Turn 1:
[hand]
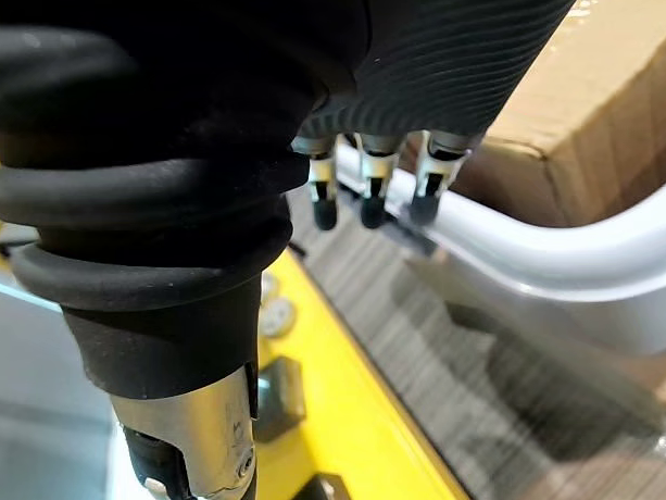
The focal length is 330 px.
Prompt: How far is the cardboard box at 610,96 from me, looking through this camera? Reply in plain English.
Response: 144 millimeters or so.

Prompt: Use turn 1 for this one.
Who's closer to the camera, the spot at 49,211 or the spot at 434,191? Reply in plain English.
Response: The spot at 49,211 is in front.

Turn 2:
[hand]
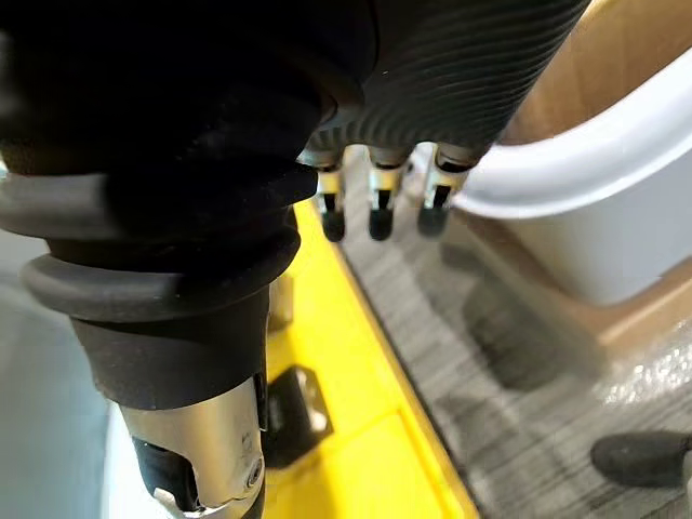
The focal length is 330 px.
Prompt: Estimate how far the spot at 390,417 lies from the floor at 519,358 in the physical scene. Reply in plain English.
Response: 274 millimeters

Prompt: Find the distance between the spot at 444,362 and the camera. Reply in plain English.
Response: Looks like 636 millimeters.

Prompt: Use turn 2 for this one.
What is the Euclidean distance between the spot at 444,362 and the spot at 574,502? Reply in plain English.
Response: ~267 millimeters

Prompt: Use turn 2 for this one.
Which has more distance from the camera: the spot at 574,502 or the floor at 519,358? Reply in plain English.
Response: I think the floor at 519,358.

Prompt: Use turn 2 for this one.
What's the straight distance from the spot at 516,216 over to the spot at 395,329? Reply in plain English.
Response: Around 584 millimeters, point to point.

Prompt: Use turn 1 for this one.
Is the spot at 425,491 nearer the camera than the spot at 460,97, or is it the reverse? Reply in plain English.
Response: The spot at 460,97.

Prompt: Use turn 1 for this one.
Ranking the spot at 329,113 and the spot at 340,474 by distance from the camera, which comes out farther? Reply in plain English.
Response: I'd go with the spot at 340,474.

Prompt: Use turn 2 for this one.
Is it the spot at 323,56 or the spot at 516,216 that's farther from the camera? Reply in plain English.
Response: the spot at 516,216

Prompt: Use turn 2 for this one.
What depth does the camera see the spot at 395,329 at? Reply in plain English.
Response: The spot at 395,329 sits about 728 millimeters away.

